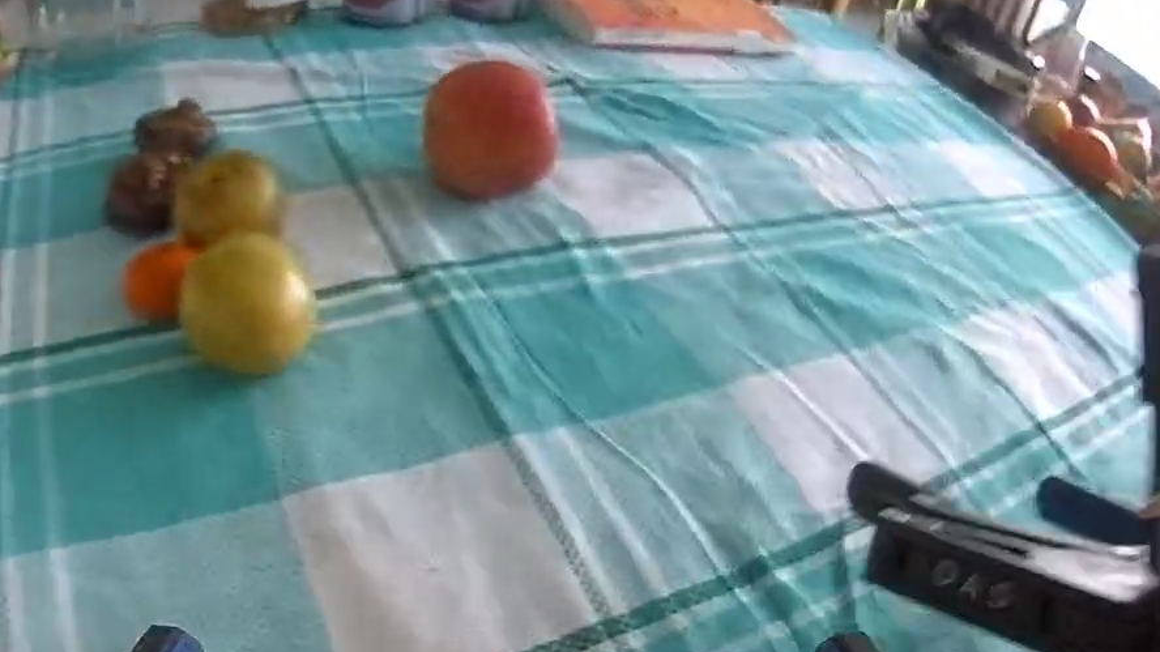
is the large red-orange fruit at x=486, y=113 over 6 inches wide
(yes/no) No.
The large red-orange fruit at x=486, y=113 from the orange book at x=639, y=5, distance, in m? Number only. 0.321
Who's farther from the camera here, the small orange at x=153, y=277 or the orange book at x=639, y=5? orange book
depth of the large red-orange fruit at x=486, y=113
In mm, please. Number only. 353
